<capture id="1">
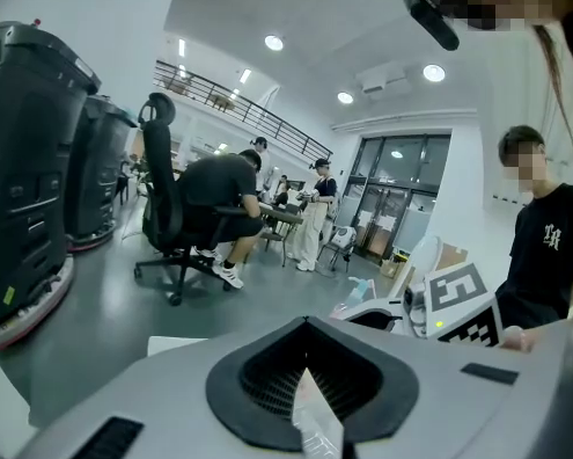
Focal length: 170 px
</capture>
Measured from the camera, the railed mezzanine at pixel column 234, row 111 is 487 centimetres away.
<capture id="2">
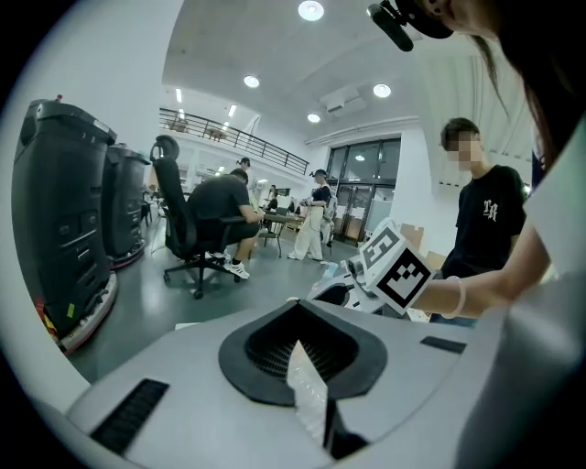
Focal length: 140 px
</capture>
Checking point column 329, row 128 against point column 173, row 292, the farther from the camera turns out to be point column 329, row 128.
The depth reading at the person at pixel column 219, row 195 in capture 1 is 100 centimetres.
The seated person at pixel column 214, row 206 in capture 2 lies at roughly 92 centimetres from the camera.
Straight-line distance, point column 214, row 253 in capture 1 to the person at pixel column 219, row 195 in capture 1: 69 centimetres.
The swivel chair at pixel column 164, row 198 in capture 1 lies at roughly 82 centimetres from the camera.
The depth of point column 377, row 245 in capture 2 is 16 centimetres.
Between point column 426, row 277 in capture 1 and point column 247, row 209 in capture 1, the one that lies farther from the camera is point column 247, row 209 in capture 1.
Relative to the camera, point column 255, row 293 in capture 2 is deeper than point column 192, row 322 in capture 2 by 49 centimetres.
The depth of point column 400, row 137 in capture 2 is 365 centimetres.
